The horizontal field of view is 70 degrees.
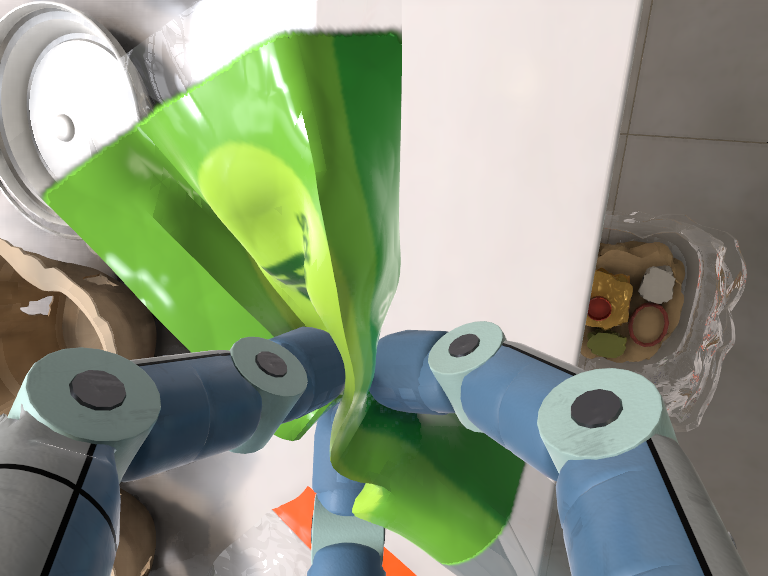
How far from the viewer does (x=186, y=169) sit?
4.57 inches

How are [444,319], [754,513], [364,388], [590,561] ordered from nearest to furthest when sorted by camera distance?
[590,561], [364,388], [444,319], [754,513]

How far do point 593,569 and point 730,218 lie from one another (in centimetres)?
100.0

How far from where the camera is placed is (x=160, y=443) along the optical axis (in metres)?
0.08

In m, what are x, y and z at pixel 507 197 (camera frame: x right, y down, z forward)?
(0.044, -0.032, 0.194)

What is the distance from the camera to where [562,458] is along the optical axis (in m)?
0.08

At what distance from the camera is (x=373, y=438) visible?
0.378 feet

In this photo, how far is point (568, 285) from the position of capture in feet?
0.64

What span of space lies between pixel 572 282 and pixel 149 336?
18.9 cm

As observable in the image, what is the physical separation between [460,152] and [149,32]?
0.14 m

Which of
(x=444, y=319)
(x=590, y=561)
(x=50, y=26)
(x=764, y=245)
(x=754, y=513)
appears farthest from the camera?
(x=754, y=513)

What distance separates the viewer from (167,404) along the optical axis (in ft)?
0.27

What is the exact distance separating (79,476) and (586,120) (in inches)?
6.78

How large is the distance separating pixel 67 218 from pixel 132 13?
0.498ft

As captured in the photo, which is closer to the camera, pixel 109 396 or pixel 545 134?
pixel 109 396

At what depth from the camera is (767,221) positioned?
2.865ft

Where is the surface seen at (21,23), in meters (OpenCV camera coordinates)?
(-0.156, -0.114, 0.236)

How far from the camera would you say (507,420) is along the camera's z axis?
9.0 centimetres

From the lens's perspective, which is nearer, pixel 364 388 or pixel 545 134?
pixel 364 388

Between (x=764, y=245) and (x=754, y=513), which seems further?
(x=754, y=513)

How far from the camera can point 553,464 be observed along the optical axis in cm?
8.4

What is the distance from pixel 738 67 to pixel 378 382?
3.177 ft

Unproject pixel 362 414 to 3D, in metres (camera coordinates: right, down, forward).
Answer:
(-0.005, 0.028, 0.120)
